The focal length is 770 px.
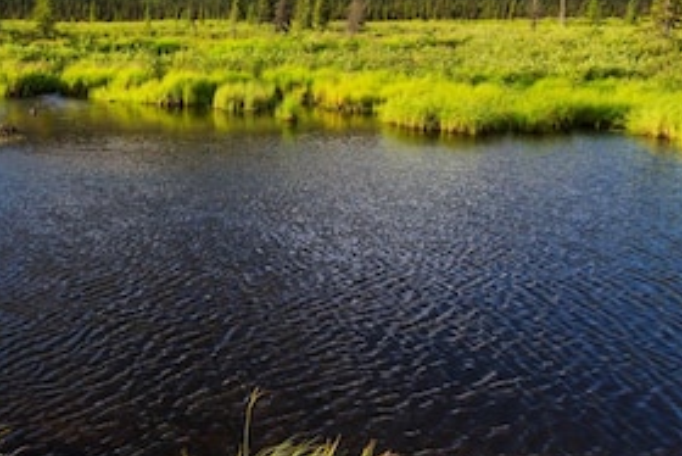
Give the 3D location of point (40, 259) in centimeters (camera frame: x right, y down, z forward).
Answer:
(-665, 76, 1643)

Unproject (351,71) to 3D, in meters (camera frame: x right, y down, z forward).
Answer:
(0.68, -10.68, 52.90)

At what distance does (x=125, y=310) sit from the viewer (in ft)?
46.6

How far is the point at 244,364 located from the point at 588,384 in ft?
17.3

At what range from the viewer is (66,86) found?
49194 millimetres

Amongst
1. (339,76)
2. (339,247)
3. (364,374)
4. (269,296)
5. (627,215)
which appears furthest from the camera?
(339,76)

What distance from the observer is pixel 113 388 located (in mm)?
11370

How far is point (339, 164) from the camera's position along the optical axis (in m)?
29.2

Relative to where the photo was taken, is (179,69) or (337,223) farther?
(179,69)

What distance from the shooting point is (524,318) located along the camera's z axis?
15.7 metres

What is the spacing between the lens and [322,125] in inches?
1526

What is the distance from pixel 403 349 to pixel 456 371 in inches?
38.8

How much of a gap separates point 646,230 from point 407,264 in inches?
294

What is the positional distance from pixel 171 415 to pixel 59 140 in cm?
2365

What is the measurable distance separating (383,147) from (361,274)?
1651 centimetres

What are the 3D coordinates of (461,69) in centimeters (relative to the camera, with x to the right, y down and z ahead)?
(794, -1083, 5376)

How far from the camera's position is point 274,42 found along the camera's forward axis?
7710 centimetres

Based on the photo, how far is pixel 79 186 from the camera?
23355 mm

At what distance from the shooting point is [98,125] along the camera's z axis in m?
35.8

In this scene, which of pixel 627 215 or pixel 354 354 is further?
pixel 627 215

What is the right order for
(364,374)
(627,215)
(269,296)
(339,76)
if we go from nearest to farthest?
(364,374)
(269,296)
(627,215)
(339,76)

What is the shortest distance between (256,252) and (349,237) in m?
2.68
